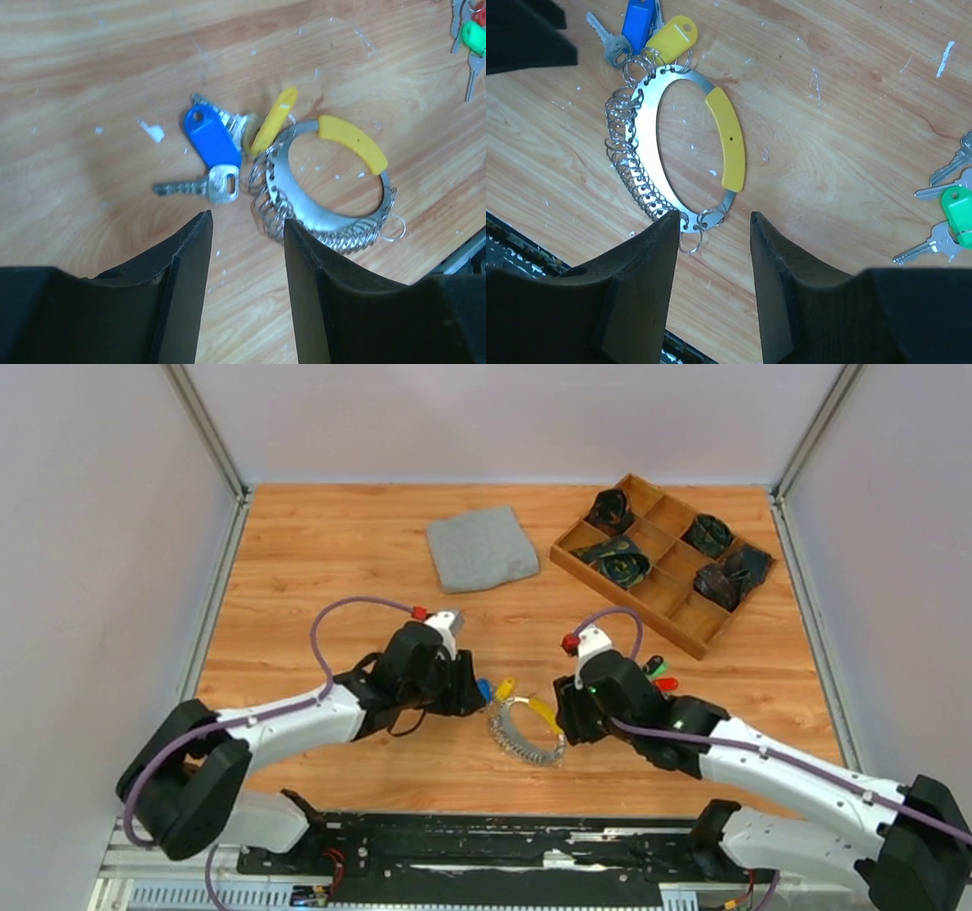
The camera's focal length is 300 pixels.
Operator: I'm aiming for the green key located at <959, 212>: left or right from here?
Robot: right
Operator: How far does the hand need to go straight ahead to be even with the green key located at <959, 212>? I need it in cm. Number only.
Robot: 3.7
